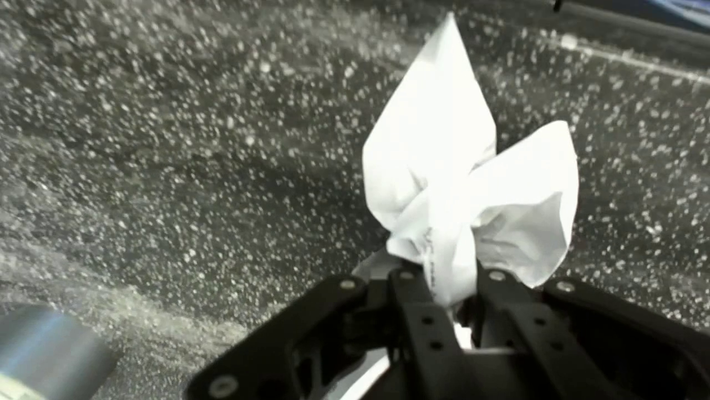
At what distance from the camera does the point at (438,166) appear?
Approx. 13.4 centimetres
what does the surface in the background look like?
it's a dark surface covered in lots of small pale speckles.
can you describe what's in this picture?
a black gripper is pinching a crumpled white sheet of thin material over a dark speckled surface, with part of a shiny grey object at the lower left.
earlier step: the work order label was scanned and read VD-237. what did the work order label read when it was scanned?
it read VD-237.
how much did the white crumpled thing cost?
i can't tell its price from a photo.
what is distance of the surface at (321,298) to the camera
Approx. 11.3 centimetres
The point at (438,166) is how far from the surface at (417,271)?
Approx. 3.5 centimetres
